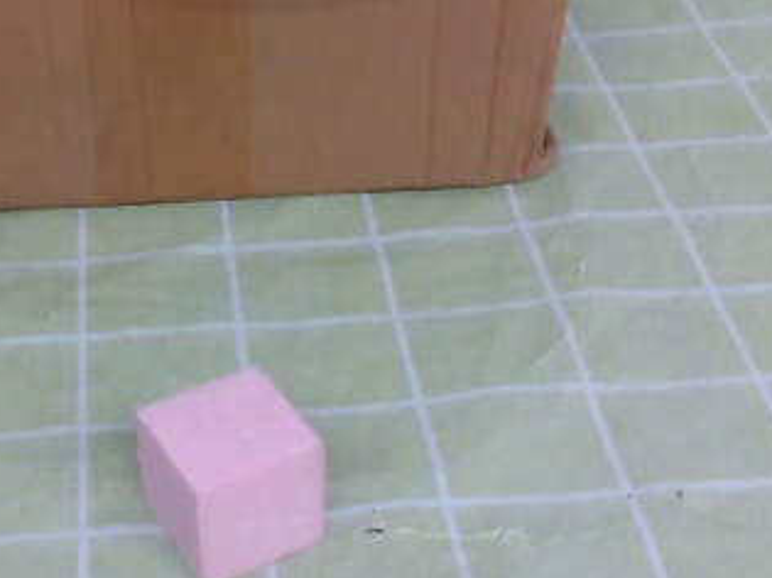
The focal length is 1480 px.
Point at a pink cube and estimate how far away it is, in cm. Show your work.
Location: (231, 456)
Edges: (200, 389), (271, 558)
Size in pixels = sqrt((271 - 200)**2 + (558 - 389)**2) = 183 px
True size ~ 4.8 cm
Distance = focal length * true size / size in pixels = 1480 * 4.8 / 183 = 38.8 cm
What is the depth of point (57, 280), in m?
0.485
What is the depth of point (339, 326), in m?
0.463
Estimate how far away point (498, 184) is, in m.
0.521
